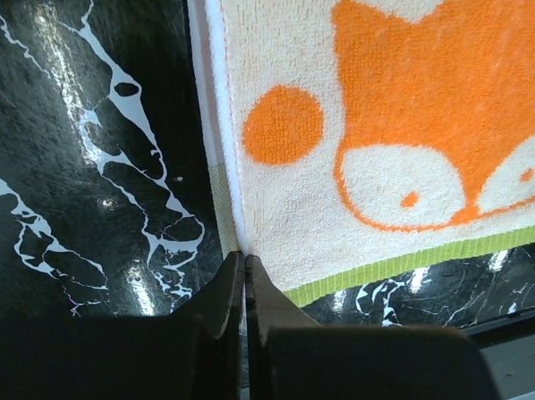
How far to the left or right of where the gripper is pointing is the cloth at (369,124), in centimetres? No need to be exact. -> right 5
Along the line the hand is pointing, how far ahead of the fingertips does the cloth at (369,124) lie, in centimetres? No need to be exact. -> 3
